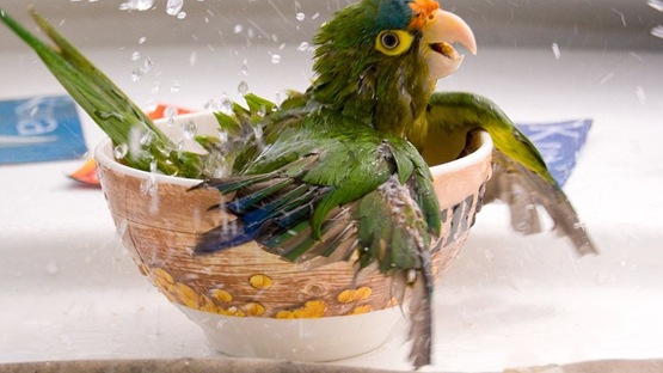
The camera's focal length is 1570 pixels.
### Checking: how far is the point at (335, 238) from my camera right now?
[1] 0.872 m [2] 0.473 m [3] 0.256 m
2

### Farther one, the ceramic bowl at (261, 277) or the point at (569, 221)?
[1] the point at (569, 221) [2] the ceramic bowl at (261, 277)
1

### How much depth separates the point at (175, 276) from the point at (558, 264)?
[1] 0.129 m [2] 0.092 m
1

### How far is the parrot at (335, 147) from where the picture was taken?
[1] 0.493 m [2] 0.114 m [3] 1.024 m [4] 0.237 m
1

### Report the point-to-point distance between the parrot at (335, 147) and the ceramic bowl at (261, 277).
[1] 0.025 m [2] 0.187 m [3] 0.096 m [4] 0.049 m
4

